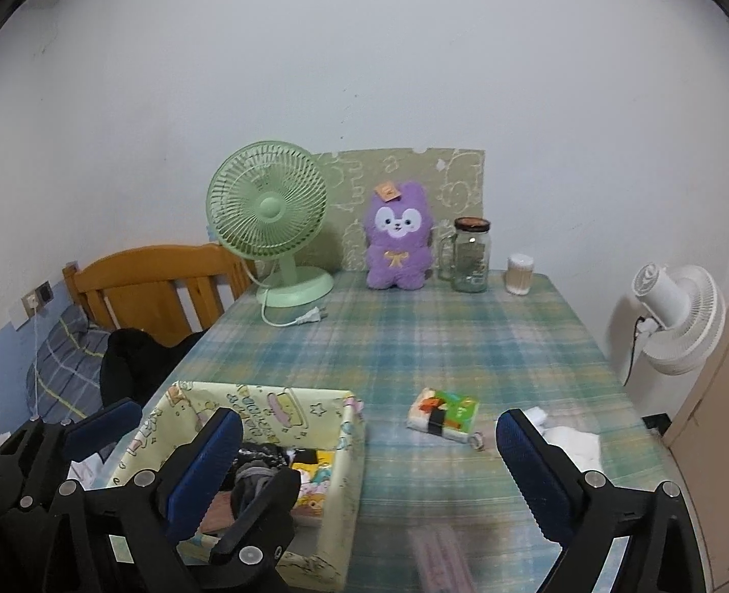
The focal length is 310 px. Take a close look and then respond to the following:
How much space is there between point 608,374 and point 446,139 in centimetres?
53.8

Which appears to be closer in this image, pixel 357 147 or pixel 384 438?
pixel 384 438

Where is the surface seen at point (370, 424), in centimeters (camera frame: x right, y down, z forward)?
(0.7, 14.7, 34.2)

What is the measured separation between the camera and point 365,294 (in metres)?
0.640

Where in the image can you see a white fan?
[677,319]

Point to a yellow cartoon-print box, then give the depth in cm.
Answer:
(350, 462), 20.8 cm

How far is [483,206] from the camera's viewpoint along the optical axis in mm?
643

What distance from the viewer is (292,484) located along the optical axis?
0.328ft

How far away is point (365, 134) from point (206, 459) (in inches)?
26.21

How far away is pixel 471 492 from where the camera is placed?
0.247 m

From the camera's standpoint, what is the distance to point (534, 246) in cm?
66.1

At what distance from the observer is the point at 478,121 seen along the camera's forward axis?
56.0 cm

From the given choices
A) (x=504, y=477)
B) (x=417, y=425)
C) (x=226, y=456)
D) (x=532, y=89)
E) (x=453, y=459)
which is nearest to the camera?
(x=226, y=456)

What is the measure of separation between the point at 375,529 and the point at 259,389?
0.552 feet

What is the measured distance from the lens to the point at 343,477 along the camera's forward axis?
187 mm

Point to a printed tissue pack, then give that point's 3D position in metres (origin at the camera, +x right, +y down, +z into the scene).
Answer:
[442, 413], at (0.085, 0.125, 0.315)

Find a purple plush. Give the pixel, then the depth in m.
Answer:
(396, 237), 0.606 m

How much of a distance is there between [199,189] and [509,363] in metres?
0.793

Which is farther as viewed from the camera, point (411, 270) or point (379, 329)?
point (411, 270)

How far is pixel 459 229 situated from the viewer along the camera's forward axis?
0.569 m

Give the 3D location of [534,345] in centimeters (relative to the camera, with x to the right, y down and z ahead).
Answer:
(26.8, 7.3, 44.0)
